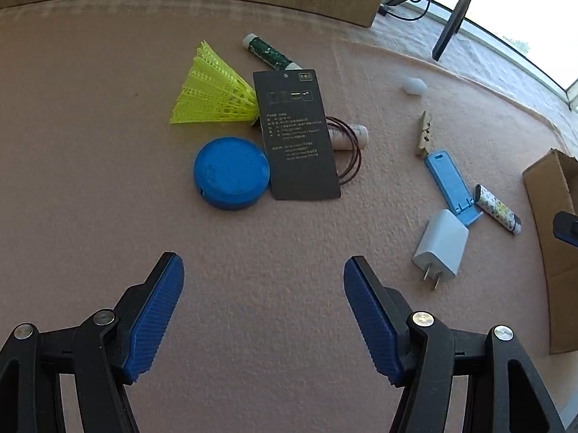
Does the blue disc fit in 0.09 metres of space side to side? yes
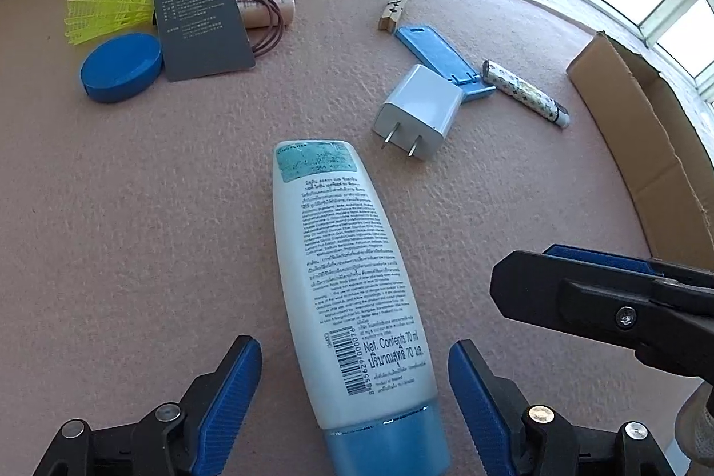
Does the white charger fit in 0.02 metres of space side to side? no
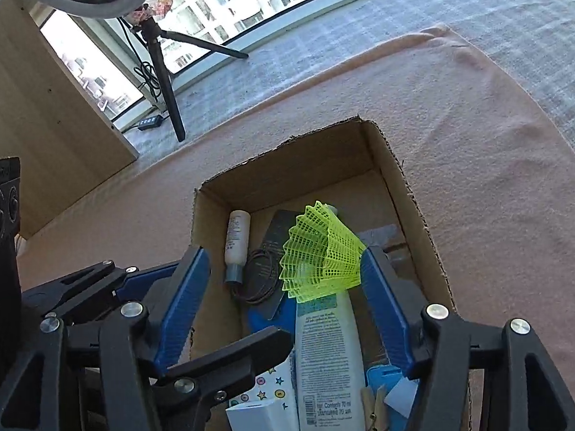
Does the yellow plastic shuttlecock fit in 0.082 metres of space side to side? yes
